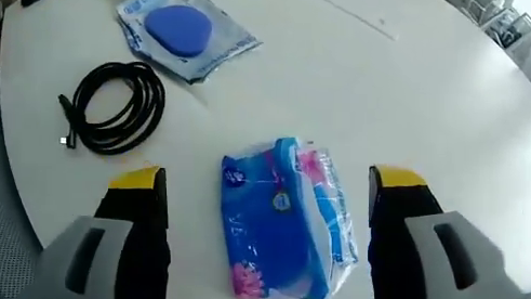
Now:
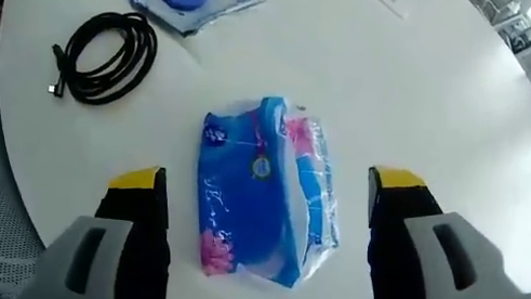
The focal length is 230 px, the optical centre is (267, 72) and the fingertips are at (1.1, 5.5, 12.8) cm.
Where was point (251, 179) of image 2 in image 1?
[273, 213]
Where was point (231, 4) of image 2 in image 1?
[232, 48]
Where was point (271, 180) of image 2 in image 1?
[292, 212]
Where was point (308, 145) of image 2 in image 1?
[320, 175]
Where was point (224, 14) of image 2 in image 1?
[226, 60]
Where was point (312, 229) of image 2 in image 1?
[333, 249]
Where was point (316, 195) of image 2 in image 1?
[333, 219]
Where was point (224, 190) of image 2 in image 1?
[249, 225]
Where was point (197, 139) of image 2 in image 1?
[217, 181]
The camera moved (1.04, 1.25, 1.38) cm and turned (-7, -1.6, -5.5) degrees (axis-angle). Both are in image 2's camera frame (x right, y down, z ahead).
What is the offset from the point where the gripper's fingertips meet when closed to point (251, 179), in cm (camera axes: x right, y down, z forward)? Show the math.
Same point in image 1: (273, 213)
Lens distortion: significant, but it mostly cancels in the depth
Corrected for the turn = (273, 213) rotated by (7, 1.6, 5.5) degrees = (267, 177)
Disparity in x = 267 - 251 = 16 px
Pixels from centre = 267 - 267 = 0 px
Depth = (focal length × move right - pixels from centre × move ahead) / disparity = (230 × 1.04 - 0 × 1.38) / 16 = (239.2 - 0) / 16 = 239.2 / 16 = 14.9 cm
Right of the camera ≈ -1.1 cm
Down from the camera ≈ 7.5 cm
From the fingertips = (right, down, depth) - fingertips = (-1.1, 7.5, 14.9) - (1.1, 5.5, 12.8) = (-2.2, 2.0, 2.1) cm
Would the fingertips close on that exact spot? no
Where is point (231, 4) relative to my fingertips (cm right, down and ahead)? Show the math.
Same point in image 1: (232, 48)
Lens distortion: too large to triangulate
Depth ≈ 25.1 cm
Right of the camera ≈ -4.0 cm
Down from the camera ≈ -7.7 cm
From the fingertips = (right, down, depth) - fingertips = (-4.0, -7.7, 25.1) - (1.1, 5.5, 12.8) = (-5.1, -13.2, 12.3) cm
Would the fingertips close on that exact spot? no
